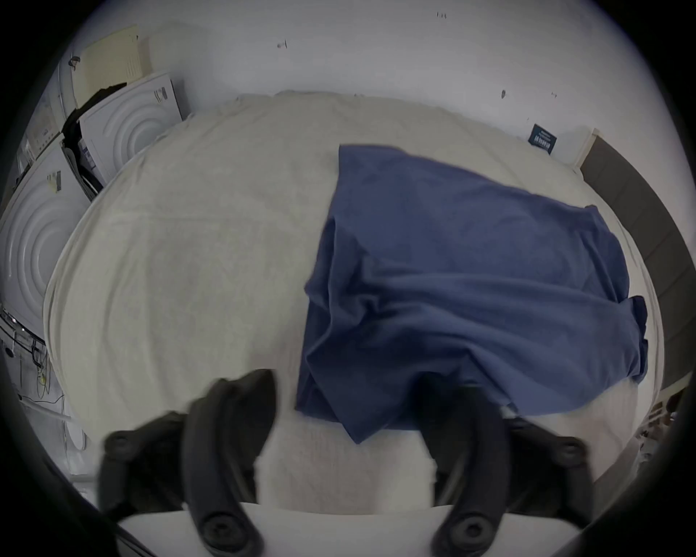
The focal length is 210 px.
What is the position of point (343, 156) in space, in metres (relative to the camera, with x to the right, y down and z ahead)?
(-0.006, -0.152, 0.227)

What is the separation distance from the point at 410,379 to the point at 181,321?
17.4 cm

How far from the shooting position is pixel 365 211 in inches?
7.32

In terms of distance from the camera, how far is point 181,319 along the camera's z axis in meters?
0.128

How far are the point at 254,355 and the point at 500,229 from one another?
26.5cm

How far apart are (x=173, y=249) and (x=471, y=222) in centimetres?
31.3

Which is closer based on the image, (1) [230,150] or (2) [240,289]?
(2) [240,289]

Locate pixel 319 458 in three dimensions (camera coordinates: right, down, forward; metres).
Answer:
(-0.017, 0.104, 0.090)

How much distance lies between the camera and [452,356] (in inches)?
4.70

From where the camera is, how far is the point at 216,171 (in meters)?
0.233

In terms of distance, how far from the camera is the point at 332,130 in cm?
29.8

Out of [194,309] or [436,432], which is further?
[194,309]

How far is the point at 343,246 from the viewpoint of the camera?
0.519 feet

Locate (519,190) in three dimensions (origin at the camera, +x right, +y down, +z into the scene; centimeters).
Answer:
(27.8, -14.4, 23.9)

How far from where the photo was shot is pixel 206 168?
24.0 centimetres

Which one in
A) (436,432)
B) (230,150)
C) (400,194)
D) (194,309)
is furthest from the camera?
(230,150)

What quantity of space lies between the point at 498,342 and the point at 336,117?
0.464 metres

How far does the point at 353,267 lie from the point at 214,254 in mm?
125

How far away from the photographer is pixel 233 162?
243 mm

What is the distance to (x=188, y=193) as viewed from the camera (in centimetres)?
21.0

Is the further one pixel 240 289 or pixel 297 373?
pixel 240 289

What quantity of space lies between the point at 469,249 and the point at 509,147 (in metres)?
0.558

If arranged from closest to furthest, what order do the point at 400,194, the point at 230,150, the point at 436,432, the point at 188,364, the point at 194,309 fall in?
the point at 436,432
the point at 188,364
the point at 194,309
the point at 400,194
the point at 230,150
